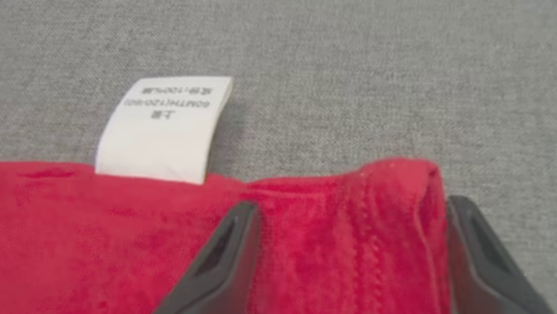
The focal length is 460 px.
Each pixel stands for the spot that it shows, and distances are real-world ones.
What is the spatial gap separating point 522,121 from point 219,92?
0.08m

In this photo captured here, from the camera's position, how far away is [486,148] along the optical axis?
0.360 feet

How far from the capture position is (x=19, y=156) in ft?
0.45

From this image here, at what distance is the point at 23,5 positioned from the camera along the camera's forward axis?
18.5 cm

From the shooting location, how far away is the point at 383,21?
0.14 meters

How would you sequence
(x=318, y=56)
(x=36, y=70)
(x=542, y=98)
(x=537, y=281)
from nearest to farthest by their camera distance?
(x=537, y=281)
(x=542, y=98)
(x=318, y=56)
(x=36, y=70)

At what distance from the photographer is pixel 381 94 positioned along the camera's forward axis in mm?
126

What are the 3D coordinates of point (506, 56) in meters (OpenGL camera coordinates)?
(0.066, 0.029, -0.126)

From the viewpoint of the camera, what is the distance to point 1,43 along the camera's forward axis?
17.2 cm

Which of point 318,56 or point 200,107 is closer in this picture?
point 200,107

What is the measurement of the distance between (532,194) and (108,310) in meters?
0.10

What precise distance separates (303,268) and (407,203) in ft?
0.09

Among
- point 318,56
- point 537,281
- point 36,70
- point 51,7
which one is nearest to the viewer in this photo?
point 537,281

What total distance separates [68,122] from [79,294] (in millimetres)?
57

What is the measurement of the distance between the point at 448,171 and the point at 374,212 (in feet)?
0.08

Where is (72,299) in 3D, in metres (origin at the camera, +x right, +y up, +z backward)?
(-0.044, -0.031, -0.106)

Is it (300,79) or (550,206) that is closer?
(550,206)

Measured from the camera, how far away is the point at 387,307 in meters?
0.09

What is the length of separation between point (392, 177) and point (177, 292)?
49 millimetres

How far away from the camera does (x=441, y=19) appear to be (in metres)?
0.14

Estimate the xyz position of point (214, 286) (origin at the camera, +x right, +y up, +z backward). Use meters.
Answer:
(-0.011, -0.023, -0.082)

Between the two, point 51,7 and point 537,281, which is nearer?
point 537,281

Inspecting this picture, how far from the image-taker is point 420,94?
0.405ft
